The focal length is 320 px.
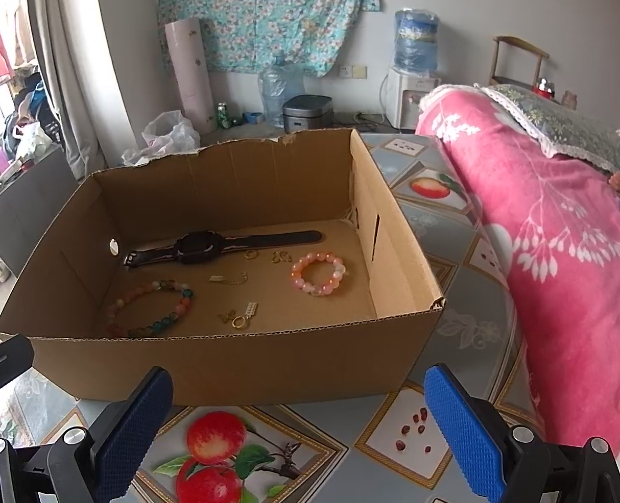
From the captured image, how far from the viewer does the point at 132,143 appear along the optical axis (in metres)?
1.477

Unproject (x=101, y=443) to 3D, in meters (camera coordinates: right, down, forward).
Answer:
(-0.052, 0.047, 0.055)

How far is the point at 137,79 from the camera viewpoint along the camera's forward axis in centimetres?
138.2

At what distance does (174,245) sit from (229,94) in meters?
1.834

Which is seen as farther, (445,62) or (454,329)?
(445,62)

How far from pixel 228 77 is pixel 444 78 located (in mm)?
1335

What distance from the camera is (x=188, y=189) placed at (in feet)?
1.028

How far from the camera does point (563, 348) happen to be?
21.4cm

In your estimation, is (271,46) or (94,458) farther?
(271,46)

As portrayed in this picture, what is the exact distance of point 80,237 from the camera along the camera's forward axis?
25.8 centimetres

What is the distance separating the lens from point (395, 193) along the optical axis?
396 mm

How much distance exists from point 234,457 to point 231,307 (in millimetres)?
134

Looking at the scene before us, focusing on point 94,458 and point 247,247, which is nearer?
point 94,458

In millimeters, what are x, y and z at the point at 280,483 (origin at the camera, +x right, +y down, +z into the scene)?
(-19, 154, 167)

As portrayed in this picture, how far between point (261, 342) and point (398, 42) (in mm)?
1834

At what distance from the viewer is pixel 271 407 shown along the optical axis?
0.684 feet

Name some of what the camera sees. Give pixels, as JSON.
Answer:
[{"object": "pink-orange bead bracelet", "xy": [320, 273]}]

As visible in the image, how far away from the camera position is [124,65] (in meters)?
1.247
